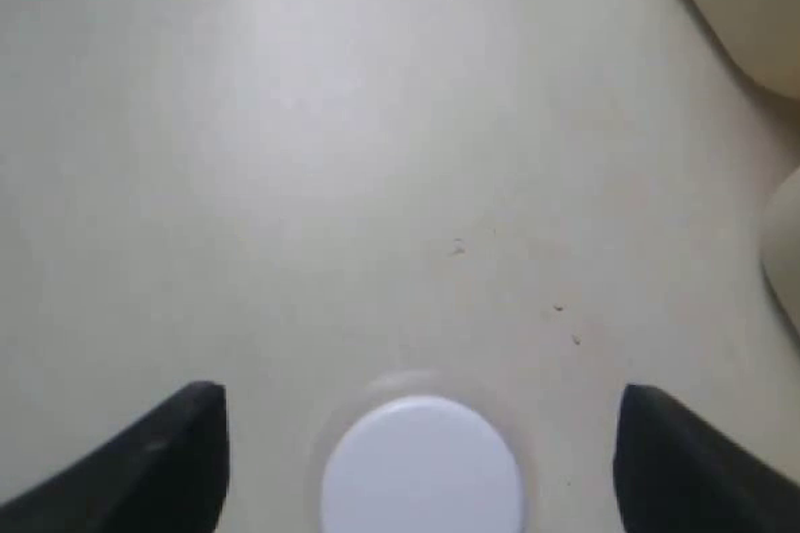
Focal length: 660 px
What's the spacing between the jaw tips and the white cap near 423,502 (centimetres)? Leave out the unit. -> 1.4
